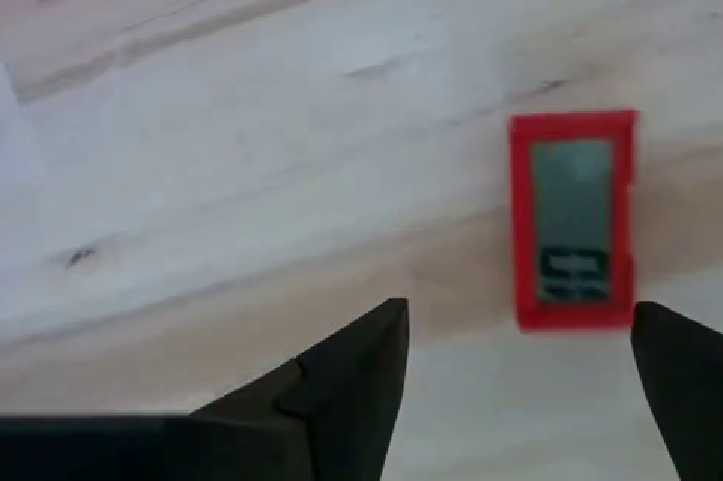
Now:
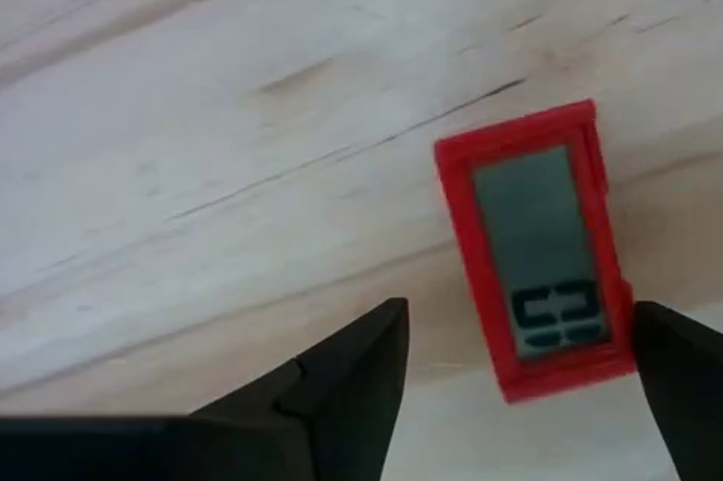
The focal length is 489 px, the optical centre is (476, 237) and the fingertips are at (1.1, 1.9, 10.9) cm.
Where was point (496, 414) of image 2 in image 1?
[512, 343]
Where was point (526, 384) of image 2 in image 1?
[540, 322]
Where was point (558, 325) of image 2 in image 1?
[572, 280]
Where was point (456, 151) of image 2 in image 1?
[519, 129]
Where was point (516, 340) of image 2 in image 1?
[537, 286]
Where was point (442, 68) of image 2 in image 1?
[502, 67]
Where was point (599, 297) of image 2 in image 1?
[608, 266]
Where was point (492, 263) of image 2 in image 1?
[533, 221]
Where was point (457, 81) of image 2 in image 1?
[514, 79]
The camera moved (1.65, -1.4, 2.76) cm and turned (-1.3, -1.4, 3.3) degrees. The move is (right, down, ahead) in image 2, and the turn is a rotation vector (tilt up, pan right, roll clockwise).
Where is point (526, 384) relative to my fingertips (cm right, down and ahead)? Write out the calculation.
Same point in image 1: (540, 322)
Lens distortion: small
Without the rotation = (540, 322) rotated by (1.3, 1.4, -3.3) degrees = (556, 307)
Shift in y = 307 − 384 = -77 px
Pixels from centre = 307 − 237 = 70 px
Depth = (focal length × move down − pixels from centre × move ahead) ÷ shift = (489 × (-1.4) − 70 × 2.76) ÷ (-77) = (-684.6 − 193.2) ÷ (-77) = -877.8 ÷ (-77) = 11.4 cm
Right of the camera = (x − centre x) × depth ÷ focal length = (526 − 476) × 11.4 ÷ 489 = 1.2 cm
Down from the camera = (y − centre y) × depth ÷ focal length = (384 − 237) × 11.4 ÷ 489 = 3.4 cm
Offset = (right, down, depth) − fingertips = (1.2, 3.4, 11.4) − (1.1, 1.9, 10.9) = (0.1, 1.5, 0.5) cm
Between the fingers? maybe
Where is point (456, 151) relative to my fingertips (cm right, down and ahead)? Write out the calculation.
Same point in image 1: (519, 129)
Lens distortion: small
Without the rotation = (519, 129) rotated by (1.3, 1.4, -3.3) degrees = (525, 114)
Shift in x = 525 − 456 = 69 px
Pixels from centre = 525 − 476 = 49 px
Depth = (focal length × move right − pixels from centre × move ahead) ÷ shift = (489 × 1.65 − 49 × 2.76) ÷ 69 = (806.85 − 135.24) ÷ 69 = 671.61 ÷ 69 = 9.7 cm
Right of the camera = (x − centre x) × depth ÷ focal length = (456 − 476) × 9.7 ÷ 489 = -0.4 cm
Down from the camera = (y − centre y) × depth ÷ focal length = (151 − 237) × 9.7 ÷ 489 = -1.7 cm
Offset = (right, down, depth) − fingertips = (-0.4, -1.7, 9.7) − (1.1, 1.9, 10.9) = (-1.5, -3.6, -1.2) cm
Between the fingers? no
